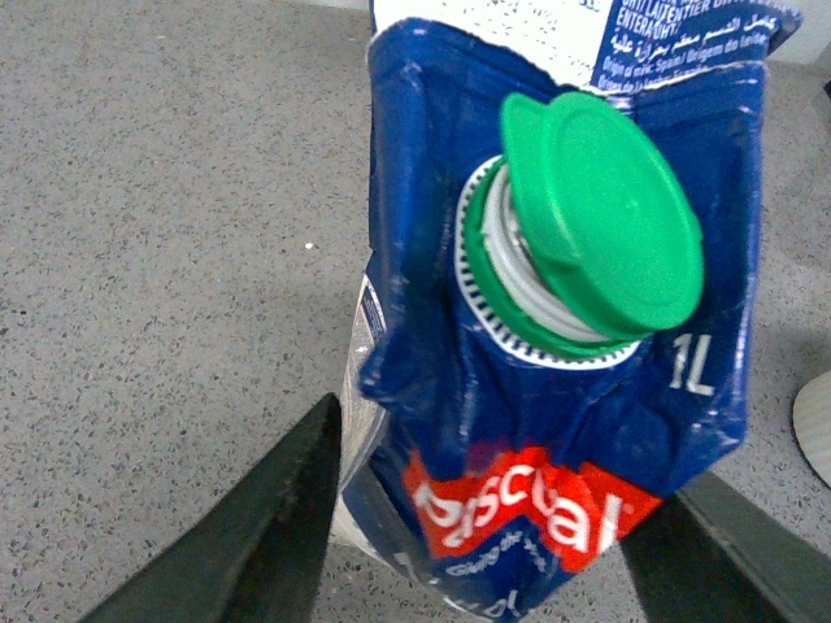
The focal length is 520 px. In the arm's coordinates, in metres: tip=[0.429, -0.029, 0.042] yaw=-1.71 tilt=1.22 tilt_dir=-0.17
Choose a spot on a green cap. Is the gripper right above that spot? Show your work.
Green cap: pixel (599, 226)
Going straight down, the gripper lands at: (460, 428)
Error right in the image ≈ 0.007 m
Error up in the image ≈ -0.001 m
Image right, in the arm's axes = (cos(yaw), sin(yaw)) = (cos(-1.71), sin(-1.71)) = (-0.139, -0.990)
Image up, in the arm's axes = (-sin(yaw), cos(yaw)) = (0.990, -0.139)
Move = error right * image right + error up * image up = 0.007 * (-0.139, -0.990) + (-0.001) * (0.990, -0.139) = (-0.002, -0.007) m
Goal = tip + move = (0.429, -0.029) + (-0.002, -0.007) = (0.427, -0.036) m
Distance to move = sqrt((-0.002)^2 + (-0.007)^2) = 0.007 m
Lined up (within 0.02 m)? 0.007 < 0.02, so yes
